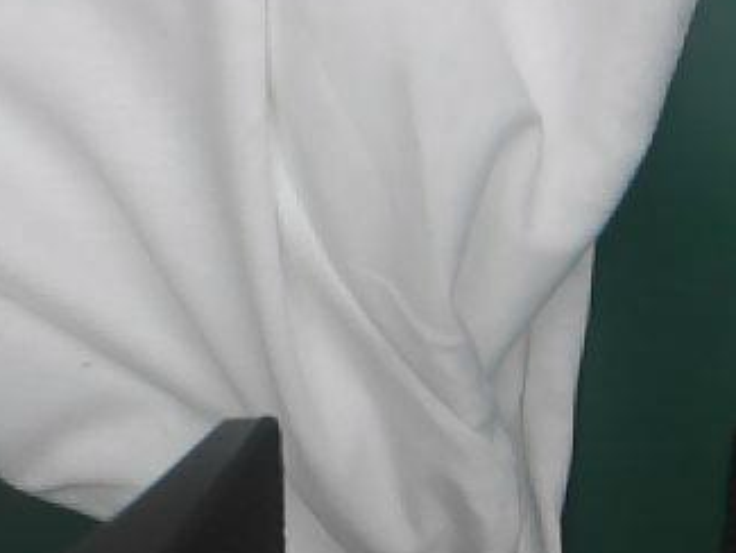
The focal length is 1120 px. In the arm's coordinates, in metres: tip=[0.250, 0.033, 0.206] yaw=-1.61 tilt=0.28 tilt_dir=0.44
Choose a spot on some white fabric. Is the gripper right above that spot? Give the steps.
White fabric: pixel (225, 55)
Where the gripper would land: (570, 295)
Gap right in the picture ≈ -0.071 m
Gap up in the picture ≈ 0.049 m
Picture right, in the arm's axes = (cos(yaw), sin(yaw)) = (cos(-1.61), sin(-1.61)) = (-0.039, -0.999)
Picture up, in the arm's axes = (-sin(yaw), cos(yaw)) = (0.999, -0.039)
Move = gap right · picture right + gap up · picture up = -0.071 · (-0.039, -0.999) + 0.049 · (0.999, -0.039) = (0.052, 0.069) m
Goal = tip + move = (0.250, 0.033) + (0.052, 0.069) = (0.302, 0.102) m
Length of the move = √(0.052² + 0.069²) = 0.086 m
Lined up (within 0.02 m)? 0.086 ≥ 0.02, so no
